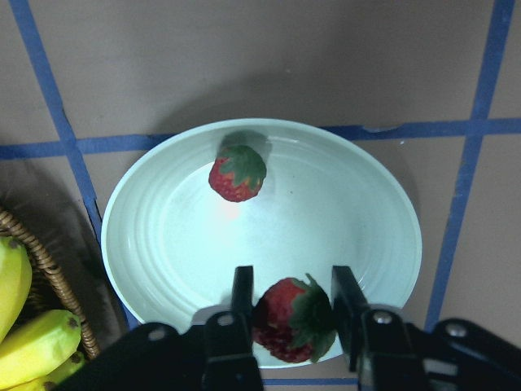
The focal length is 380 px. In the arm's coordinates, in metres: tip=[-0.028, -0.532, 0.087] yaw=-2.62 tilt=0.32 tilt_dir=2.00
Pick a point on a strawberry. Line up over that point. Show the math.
Strawberry: pixel (294, 323)
Going straight down, the gripper lands at: (294, 286)
Offset right in the picture ≈ -0.001 m
Offset up in the picture ≈ 0.005 m (as if seen from straight overhead; perspective puts the point's pixel below the landing spot)
Picture right, in the arm's axes = (cos(yaw), sin(yaw)) = (cos(-2.62), sin(-2.62)) = (-0.867, -0.498)
Picture up, in the arm's axes = (-sin(yaw), cos(yaw)) = (0.498, -0.867)
Move = offset right × picture right + offset up × picture up = -0.001 × (-0.867, -0.498) + 0.005 × (0.498, -0.867) = (0.003, -0.004) m
New position = tip + move = (-0.028, -0.532) + (0.003, -0.004) = (-0.025, -0.536) m
Distance to move = √(0.003² + (-0.004)²) = 0.005 m
Lined up before moving (within 0.02 m)? 0.005 < 0.02, so yes
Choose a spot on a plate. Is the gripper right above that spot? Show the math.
Plate: pixel (328, 208)
Going straight down, the gripper lands at: (294, 286)
Offset right in the picture ≈ 0.023 m
Offset up in the picture ≈ -0.013 m (as if seen from straight overhead; perspective puts the point's pixel above the landing spot)
Picture right, in the arm's axes = (cos(yaw), sin(yaw)) = (cos(-2.62), sin(-2.62)) = (-0.867, -0.498)
Picture up, in the arm's axes = (-sin(yaw), cos(yaw)) = (0.498, -0.867)
Move = offset right × picture right + offset up × picture up = 0.023 × (-0.867, -0.498) + (-0.013) × (0.498, -0.867) = (-0.026, 0.000) m
New position = tip + move = (-0.028, -0.532) + (-0.026, 0.000) = (-0.054, -0.532) m
Distance to move = √((-0.026)² + 0.000²) = 0.026 m
Lined up (within 0.02 m)? 0.026 ≥ 0.02, so no
